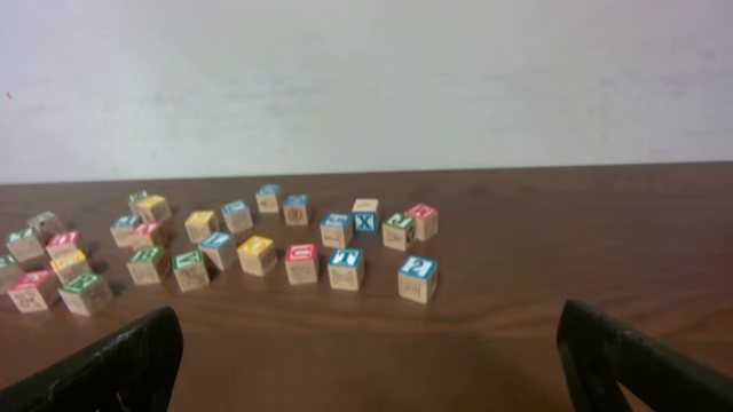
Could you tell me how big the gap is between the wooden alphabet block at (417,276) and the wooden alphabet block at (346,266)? approx. 4 centimetres
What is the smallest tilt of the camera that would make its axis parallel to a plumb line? approx. 61 degrees
